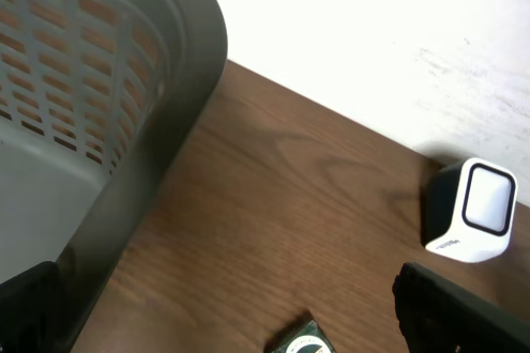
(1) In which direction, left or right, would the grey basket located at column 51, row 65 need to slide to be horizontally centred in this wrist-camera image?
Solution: right
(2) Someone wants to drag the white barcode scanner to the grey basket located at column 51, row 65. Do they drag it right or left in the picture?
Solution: left
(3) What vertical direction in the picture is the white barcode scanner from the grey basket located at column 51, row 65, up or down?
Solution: down
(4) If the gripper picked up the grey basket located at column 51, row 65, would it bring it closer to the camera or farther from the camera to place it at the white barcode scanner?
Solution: farther
